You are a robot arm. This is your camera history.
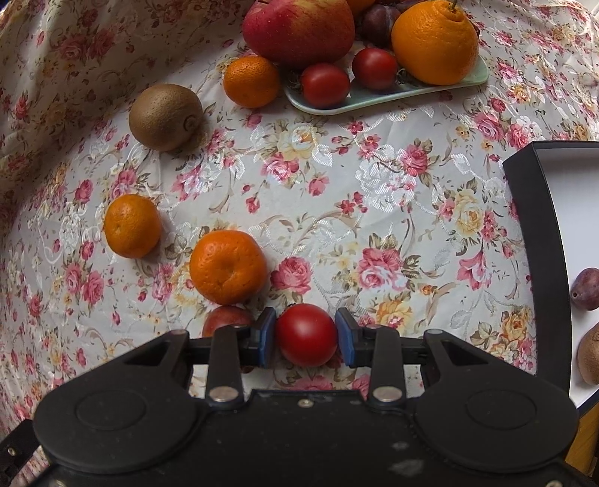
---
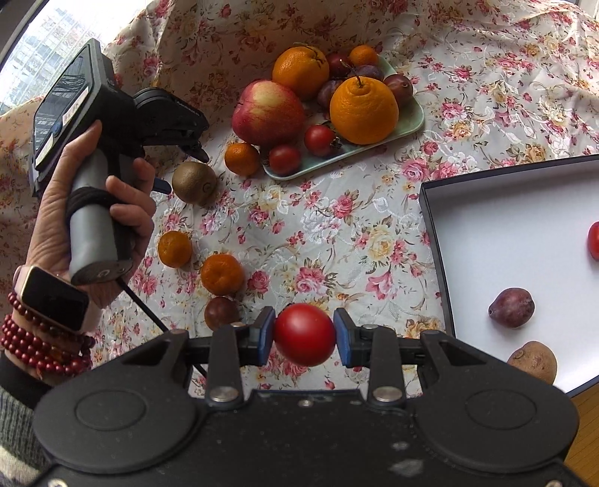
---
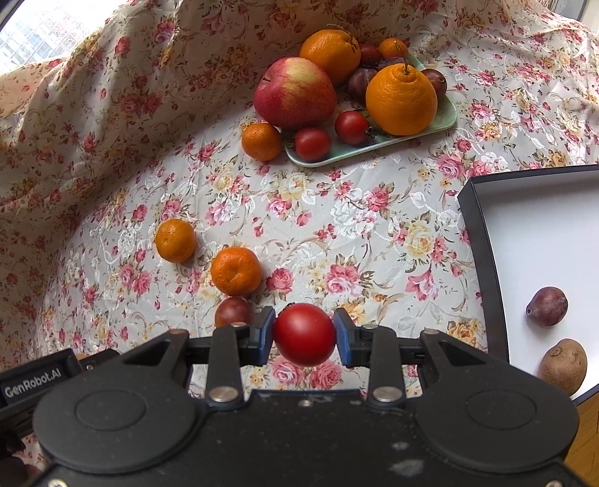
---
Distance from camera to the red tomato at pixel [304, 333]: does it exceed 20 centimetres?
Nope.
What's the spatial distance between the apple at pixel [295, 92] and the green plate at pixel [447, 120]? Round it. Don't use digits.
Sixteen centimetres.
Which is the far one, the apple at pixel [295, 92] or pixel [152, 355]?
The apple at pixel [295, 92].
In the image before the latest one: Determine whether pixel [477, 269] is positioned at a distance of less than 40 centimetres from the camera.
Yep.
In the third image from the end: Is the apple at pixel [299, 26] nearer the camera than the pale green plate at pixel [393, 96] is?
Yep.
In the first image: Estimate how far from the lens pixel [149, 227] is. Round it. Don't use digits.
Sixteen centimetres.
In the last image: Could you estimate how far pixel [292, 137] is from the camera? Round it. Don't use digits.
Twenty-seven centimetres.
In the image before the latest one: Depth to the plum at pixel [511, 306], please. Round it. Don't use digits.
Eighteen centimetres.
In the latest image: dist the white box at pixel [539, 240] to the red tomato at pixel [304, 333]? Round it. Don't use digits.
Twenty-four centimetres.
